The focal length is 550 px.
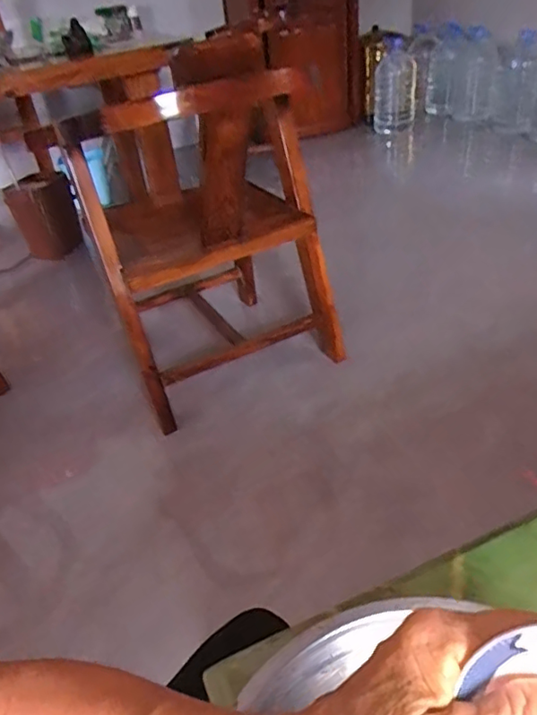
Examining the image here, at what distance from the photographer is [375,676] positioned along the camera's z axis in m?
0.195

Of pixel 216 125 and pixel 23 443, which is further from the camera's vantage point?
pixel 23 443

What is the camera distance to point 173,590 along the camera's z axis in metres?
1.006

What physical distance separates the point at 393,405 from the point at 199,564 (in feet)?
2.024

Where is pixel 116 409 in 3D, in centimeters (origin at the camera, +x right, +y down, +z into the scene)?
(-44.4, 15.0, 158.5)

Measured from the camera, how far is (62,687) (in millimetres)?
257

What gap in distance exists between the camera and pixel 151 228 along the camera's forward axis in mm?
1431

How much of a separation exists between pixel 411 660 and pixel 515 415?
119.1 centimetres

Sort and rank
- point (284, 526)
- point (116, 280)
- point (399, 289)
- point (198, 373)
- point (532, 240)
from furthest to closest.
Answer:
point (532, 240)
point (399, 289)
point (198, 373)
point (116, 280)
point (284, 526)

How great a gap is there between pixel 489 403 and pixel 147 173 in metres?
1.636

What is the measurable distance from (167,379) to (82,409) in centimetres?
38.4

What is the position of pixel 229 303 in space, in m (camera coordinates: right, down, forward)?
(-0.128, -0.174, 1.767)

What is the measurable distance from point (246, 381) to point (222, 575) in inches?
22.23

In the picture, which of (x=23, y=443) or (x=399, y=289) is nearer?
(x=23, y=443)

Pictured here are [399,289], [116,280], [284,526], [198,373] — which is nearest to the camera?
[284,526]

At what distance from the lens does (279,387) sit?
145.0cm

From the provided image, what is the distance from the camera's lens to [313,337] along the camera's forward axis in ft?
4.923

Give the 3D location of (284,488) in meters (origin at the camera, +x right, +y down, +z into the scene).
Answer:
(0.033, 0.271, 1.126)

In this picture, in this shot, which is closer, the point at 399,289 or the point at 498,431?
the point at 498,431

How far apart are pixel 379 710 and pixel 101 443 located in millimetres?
1471

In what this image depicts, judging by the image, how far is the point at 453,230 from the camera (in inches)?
83.66

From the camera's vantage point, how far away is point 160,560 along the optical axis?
3.537ft

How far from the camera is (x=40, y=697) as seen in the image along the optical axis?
0.255 m
